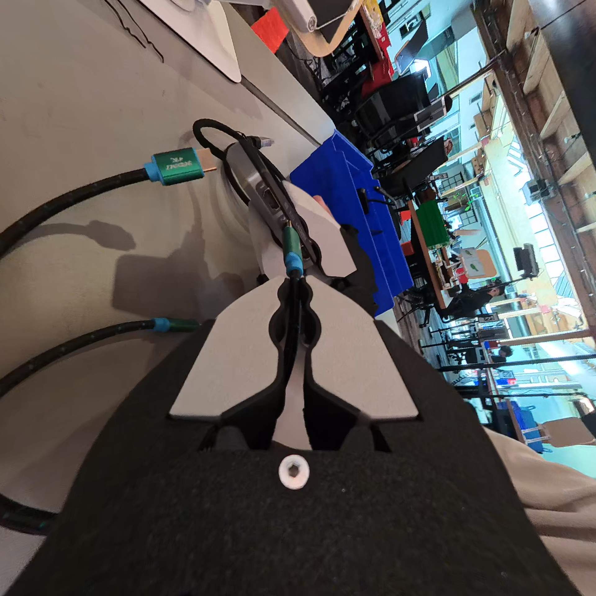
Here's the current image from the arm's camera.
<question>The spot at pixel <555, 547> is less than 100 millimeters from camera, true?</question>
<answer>No.</answer>
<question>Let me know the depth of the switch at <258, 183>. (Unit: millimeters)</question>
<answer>About 143 millimeters.</answer>
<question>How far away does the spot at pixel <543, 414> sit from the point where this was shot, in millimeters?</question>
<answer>About 2698 millimeters.</answer>
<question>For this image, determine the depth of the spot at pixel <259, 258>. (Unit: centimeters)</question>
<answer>About 20.0 centimeters.</answer>
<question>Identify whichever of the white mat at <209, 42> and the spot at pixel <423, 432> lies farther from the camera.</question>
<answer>The white mat at <209, 42>.</answer>
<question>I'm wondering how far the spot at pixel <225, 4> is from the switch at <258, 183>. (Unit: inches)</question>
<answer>About 20.3 inches.</answer>
